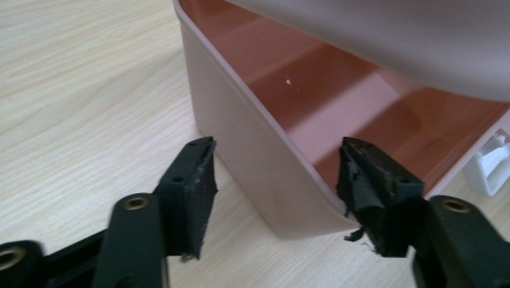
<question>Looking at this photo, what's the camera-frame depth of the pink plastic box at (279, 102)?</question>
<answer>Around 10.4in.</answer>
